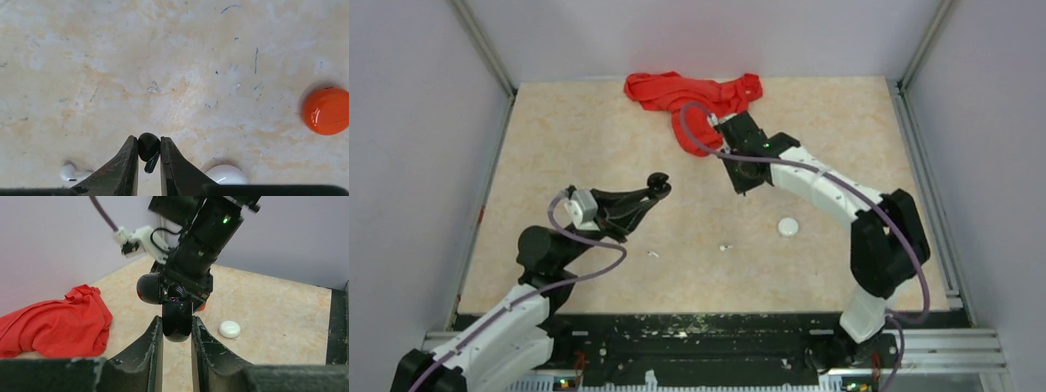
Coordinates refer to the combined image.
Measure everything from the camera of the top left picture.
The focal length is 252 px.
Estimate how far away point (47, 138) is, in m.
0.25
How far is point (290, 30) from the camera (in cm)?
23.1
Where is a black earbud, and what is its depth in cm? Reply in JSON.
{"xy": [148, 141], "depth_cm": 14.4}
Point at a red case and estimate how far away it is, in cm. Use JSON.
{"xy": [329, 110], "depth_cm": 23.8}
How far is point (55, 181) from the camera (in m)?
0.27
